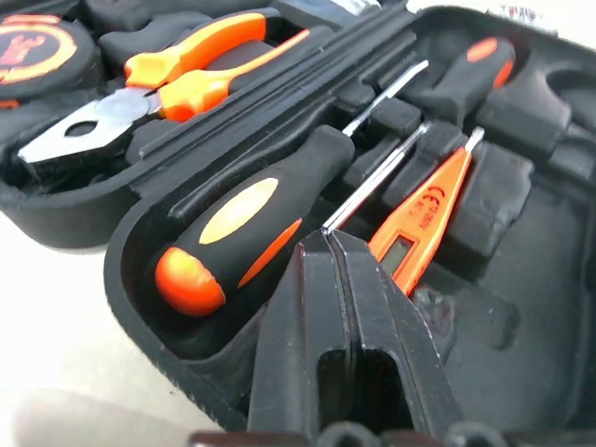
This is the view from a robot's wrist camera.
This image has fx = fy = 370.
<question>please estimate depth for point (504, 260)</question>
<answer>13.1 cm.</answer>
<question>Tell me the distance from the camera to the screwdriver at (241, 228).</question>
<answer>10.3 cm.</answer>
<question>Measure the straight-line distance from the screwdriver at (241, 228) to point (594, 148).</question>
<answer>15.5 cm.</answer>
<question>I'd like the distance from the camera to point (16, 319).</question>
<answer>11.1 cm.</answer>
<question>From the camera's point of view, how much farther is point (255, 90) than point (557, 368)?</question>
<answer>3.0 cm.</answer>
